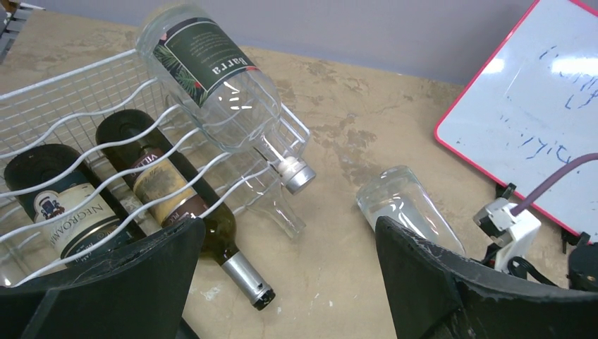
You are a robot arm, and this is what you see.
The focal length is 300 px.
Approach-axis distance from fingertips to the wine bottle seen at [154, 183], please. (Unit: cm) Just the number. 13.9
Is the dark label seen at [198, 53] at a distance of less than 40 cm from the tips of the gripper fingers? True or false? true
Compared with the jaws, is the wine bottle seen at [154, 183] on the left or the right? left
